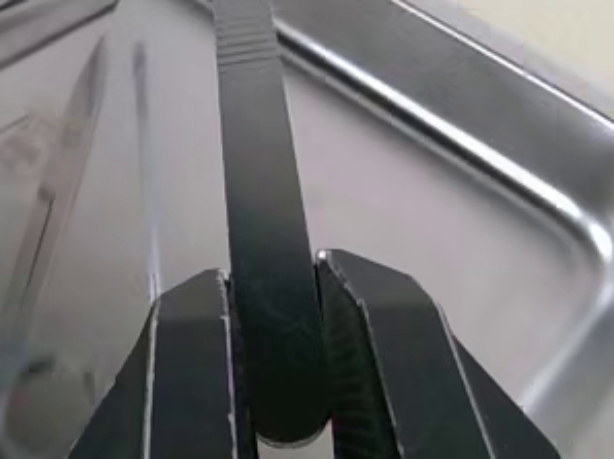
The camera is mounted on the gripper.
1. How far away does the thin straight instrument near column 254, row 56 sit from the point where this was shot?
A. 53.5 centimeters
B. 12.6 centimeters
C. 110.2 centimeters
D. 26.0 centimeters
B.
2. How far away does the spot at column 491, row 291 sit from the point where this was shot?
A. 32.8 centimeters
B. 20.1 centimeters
B.
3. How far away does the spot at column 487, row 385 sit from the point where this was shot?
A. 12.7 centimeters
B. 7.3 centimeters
B.
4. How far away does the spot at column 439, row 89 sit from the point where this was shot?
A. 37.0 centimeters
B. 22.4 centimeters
B.
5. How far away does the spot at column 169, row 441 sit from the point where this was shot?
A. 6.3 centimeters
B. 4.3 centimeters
A.
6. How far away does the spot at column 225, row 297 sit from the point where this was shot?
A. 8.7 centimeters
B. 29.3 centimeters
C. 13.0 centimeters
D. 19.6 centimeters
A.
